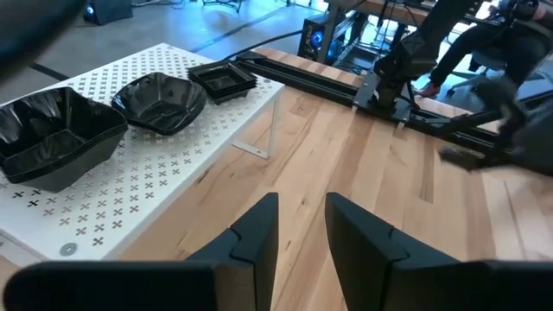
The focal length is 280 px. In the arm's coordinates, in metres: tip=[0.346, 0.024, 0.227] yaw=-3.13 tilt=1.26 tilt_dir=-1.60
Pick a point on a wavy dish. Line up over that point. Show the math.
Wavy dish: at (161, 101)
Where the gripper would land: below the image
Offset right in the image ≈ -0.133 m
Offset up in the image ≈ 0.208 m
Image right, in the arm's axes = (cos(yaw), sin(yaw)) = (cos(-3.13), sin(-3.13)) = (-1.000, -0.012)
Image up, in the arm's axes = (-sin(yaw), cos(yaw)) = (0.012, -1.000)
Move = offset right * image right + offset up * image up = -0.133 * (-1.000, -0.012) + 0.208 * (0.012, -1.000) = (0.135, -0.206) m
Goal = tip + move = (0.346, 0.024) + (0.135, -0.206) = (0.481, -0.182) m
Length of the move = sqrt(0.135^2 + (-0.206)^2) = 0.246 m
Lined up before the move (within 0.02 m)? 0.246 >= 0.02, so no
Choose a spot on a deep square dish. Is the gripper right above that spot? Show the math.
Deep square dish: at (54, 135)
Where the gripper would land: below the image
Offset right in the image ≈ -0.202 m
Offset up in the image ≈ 0.132 m
Image right, in the arm's axes = (cos(yaw), sin(yaw)) = (cos(-3.13), sin(-3.13)) = (-1.000, -0.012)
Image up, in the arm's axes = (-sin(yaw), cos(yaw)) = (0.012, -1.000)
Move = offset right * image right + offset up * image up = -0.202 * (-1.000, -0.012) + 0.132 * (0.012, -1.000) = (0.204, -0.130) m
Goal = tip + move = (0.346, 0.024) + (0.204, -0.130) = (0.550, -0.106) m
Length of the move = sqrt(0.204^2 + (-0.130)^2) = 0.242 m
Lined up (within 0.02 m)? 0.242 >= 0.02, so no
